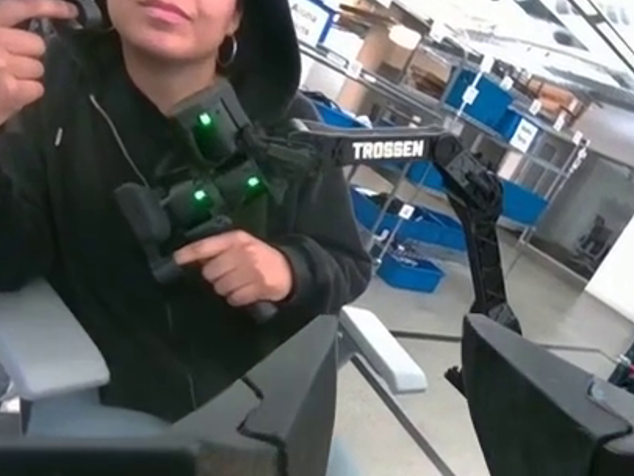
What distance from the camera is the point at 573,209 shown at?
5119 millimetres

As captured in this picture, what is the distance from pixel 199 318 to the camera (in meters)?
0.64

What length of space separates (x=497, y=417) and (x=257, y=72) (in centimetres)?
59.3

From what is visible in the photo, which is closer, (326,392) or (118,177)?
(326,392)

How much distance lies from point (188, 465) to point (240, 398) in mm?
35

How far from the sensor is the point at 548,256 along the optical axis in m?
5.30

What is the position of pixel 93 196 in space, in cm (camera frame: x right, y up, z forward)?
(-24.9, 4.6, 58.4)

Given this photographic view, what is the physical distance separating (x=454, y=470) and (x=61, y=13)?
214.8 cm

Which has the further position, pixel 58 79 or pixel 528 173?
pixel 528 173

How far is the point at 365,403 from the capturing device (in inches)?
89.04

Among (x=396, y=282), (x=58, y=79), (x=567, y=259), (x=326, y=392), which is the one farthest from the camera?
(x=567, y=259)

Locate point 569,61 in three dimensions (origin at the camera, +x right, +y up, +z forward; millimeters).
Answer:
(2321, 1618, 4523)

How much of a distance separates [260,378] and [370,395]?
2.38m

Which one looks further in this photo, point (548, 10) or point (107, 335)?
point (548, 10)

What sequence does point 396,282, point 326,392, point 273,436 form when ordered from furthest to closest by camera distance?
point 396,282 → point 326,392 → point 273,436

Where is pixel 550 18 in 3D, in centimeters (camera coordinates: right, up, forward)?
(198.2, 186.4, 418.6)

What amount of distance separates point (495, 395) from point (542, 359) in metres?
0.01

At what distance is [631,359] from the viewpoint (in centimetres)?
242.5

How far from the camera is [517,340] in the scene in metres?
0.09

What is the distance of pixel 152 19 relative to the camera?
51.9 cm

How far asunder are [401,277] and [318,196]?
3.09 meters

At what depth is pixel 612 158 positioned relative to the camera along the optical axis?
4926 millimetres

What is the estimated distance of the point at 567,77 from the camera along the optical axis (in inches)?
184.48
